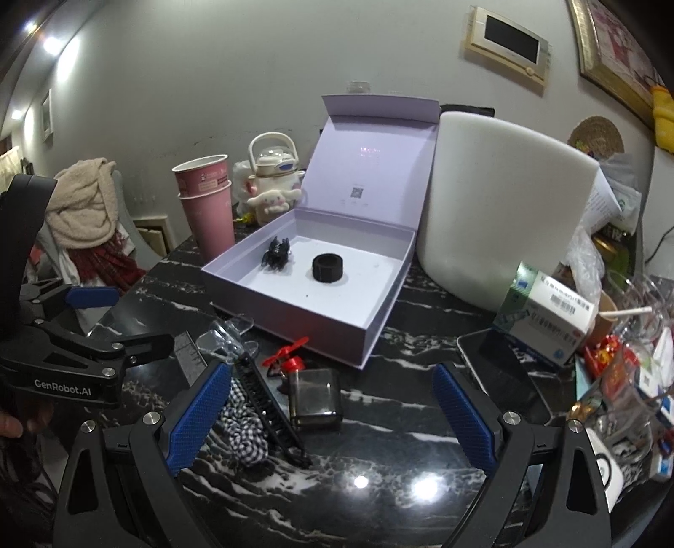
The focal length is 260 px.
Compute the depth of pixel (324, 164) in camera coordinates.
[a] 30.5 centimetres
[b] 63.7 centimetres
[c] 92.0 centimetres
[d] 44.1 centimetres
d
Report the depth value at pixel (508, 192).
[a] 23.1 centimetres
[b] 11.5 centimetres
a
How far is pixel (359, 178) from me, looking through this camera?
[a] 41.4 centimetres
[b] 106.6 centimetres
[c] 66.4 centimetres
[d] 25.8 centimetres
a
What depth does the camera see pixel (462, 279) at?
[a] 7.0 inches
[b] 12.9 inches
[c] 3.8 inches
b
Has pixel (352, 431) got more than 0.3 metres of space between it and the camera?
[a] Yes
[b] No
b
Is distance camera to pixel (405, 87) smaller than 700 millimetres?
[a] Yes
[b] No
a
